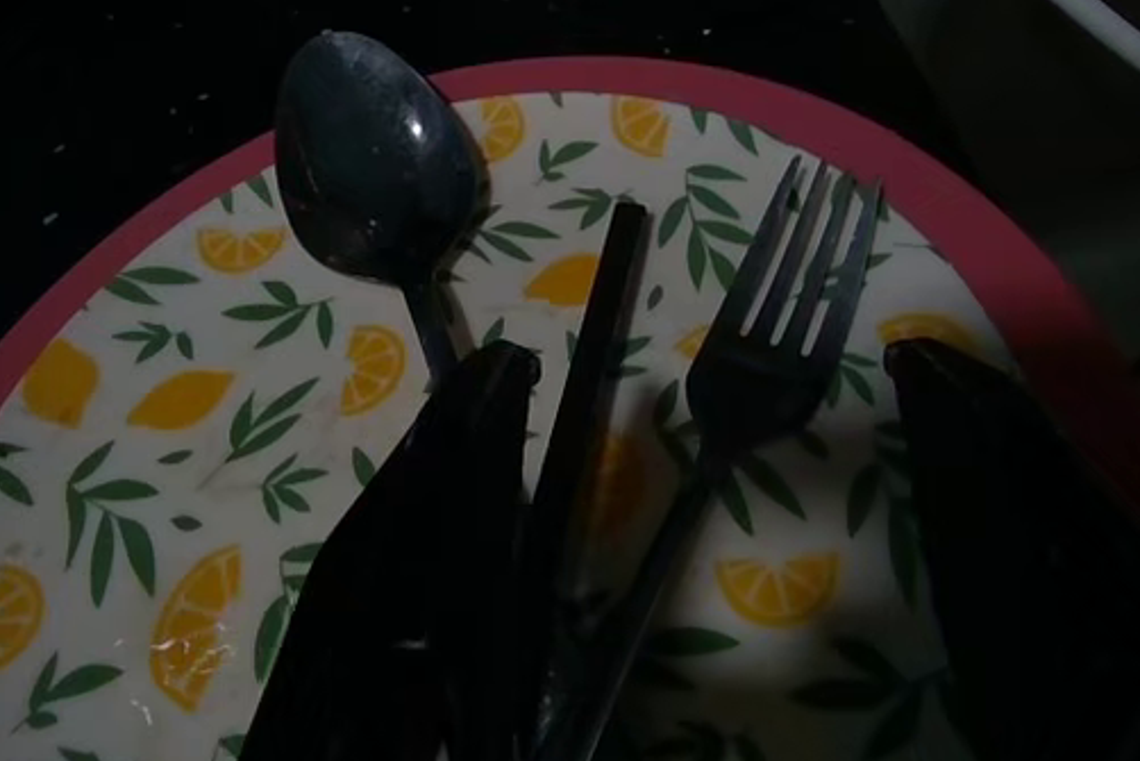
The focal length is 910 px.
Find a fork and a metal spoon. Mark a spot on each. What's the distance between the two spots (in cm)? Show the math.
Fork: pixel (755, 389), depth ~ 15.7 cm
Metal spoon: pixel (378, 166), depth ~ 18.8 cm
Difference in the image plane ~ 8.4 cm
Depth difference = 18.8 - 15.7 = 3.1 cm
Total distance = sqrt(difference in the image plane**2 + depth difference**2) = sqrt(8.4**2 + 3.1**2) = 9.0 cm
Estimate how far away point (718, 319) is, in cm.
16.8
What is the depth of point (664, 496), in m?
0.151
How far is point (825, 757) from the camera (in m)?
0.124
